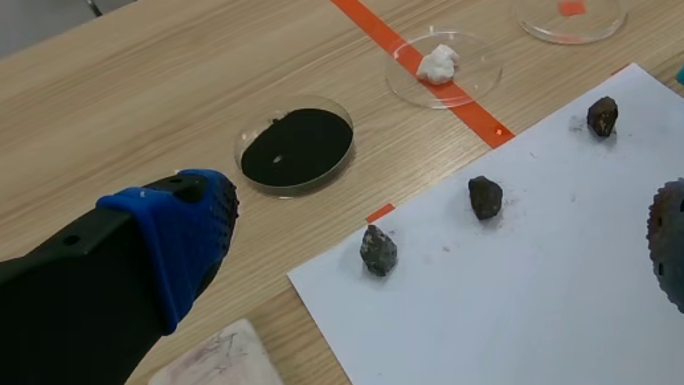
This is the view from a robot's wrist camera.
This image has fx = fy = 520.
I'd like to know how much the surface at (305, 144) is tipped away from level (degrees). 3
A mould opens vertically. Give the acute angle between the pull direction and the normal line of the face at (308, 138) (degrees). 4
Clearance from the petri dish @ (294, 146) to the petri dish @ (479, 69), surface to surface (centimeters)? 4.5
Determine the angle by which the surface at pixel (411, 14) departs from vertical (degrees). 90
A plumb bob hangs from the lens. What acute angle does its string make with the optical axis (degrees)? 38
